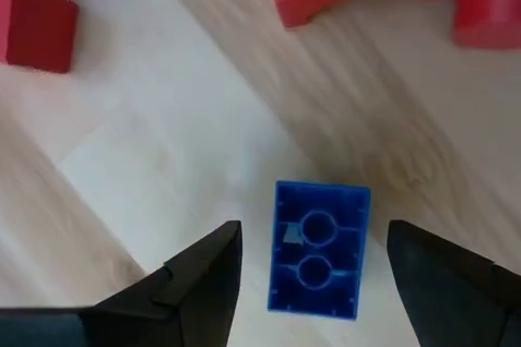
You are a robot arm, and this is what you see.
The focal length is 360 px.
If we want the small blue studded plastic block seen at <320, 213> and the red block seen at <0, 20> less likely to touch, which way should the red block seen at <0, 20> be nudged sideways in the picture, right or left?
left
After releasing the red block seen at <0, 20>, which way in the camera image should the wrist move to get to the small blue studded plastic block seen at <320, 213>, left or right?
right
